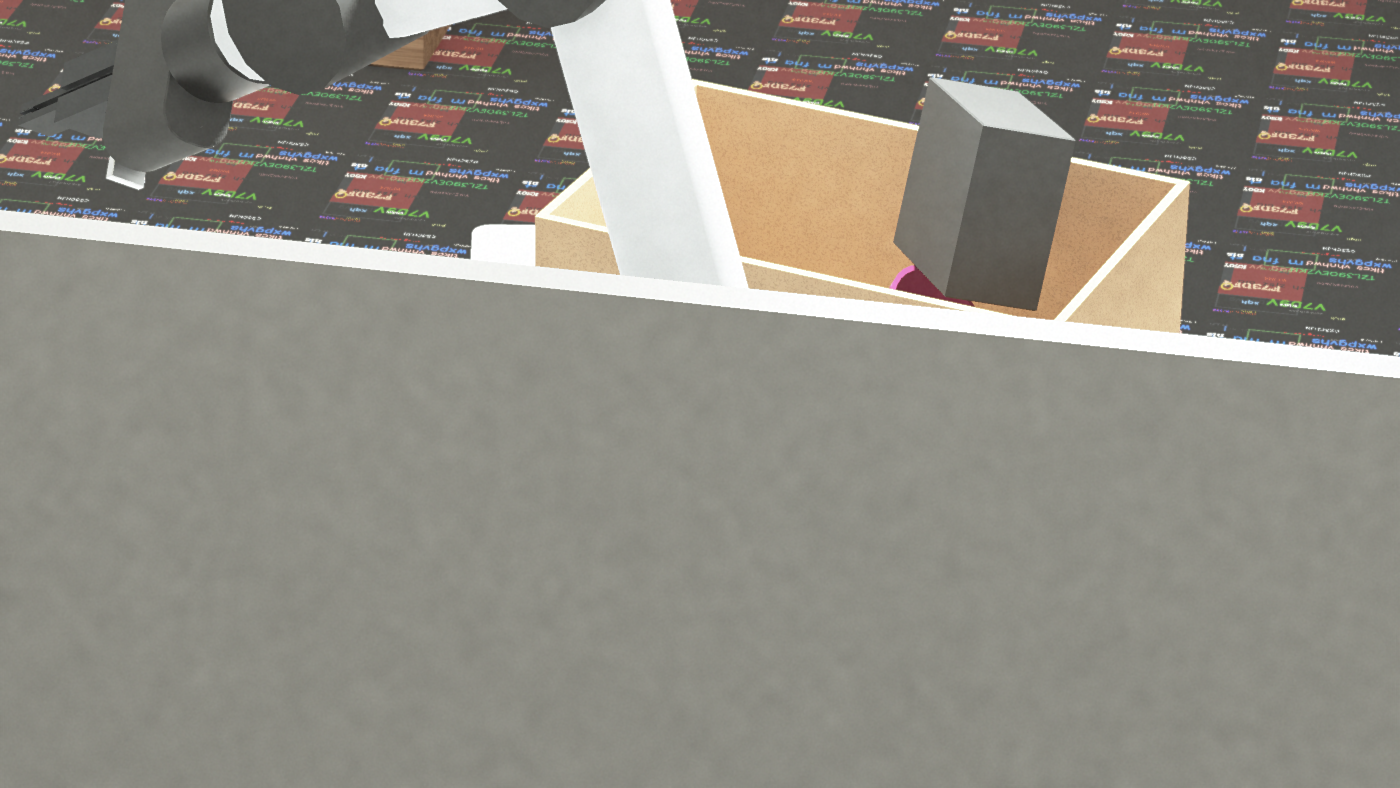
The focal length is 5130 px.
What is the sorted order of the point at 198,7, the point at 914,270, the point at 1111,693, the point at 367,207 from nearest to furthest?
1. the point at 1111,693
2. the point at 198,7
3. the point at 914,270
4. the point at 367,207

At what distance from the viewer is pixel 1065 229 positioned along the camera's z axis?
2.85 m

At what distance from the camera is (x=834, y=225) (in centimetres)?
291.0

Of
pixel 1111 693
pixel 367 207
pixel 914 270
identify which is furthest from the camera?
pixel 367 207

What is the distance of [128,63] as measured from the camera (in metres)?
2.64

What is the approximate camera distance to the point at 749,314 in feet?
7.48

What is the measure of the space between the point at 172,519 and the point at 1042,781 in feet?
1.38

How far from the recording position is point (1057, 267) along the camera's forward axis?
2859mm

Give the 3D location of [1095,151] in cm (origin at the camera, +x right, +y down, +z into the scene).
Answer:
(37.6, -23.1, 488.4)

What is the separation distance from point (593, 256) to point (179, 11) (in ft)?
0.94

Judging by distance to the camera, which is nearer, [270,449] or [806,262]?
[270,449]

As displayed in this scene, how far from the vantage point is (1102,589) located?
7.574 ft

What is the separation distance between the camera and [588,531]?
234.8cm

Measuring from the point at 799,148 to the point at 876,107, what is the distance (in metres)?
2.07

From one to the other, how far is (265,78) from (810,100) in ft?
8.15

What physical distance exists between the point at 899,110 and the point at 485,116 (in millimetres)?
400

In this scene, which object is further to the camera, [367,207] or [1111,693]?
[367,207]

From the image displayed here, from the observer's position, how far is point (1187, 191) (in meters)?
2.81

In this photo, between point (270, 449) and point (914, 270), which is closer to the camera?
point (270, 449)

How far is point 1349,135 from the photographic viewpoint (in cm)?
492.5

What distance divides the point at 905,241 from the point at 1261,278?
1891 mm

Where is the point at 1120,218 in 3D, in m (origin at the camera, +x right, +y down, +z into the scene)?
(0.232, -0.097, 2.829)

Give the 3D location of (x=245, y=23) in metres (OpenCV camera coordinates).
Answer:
(-0.222, -0.181, 2.510)
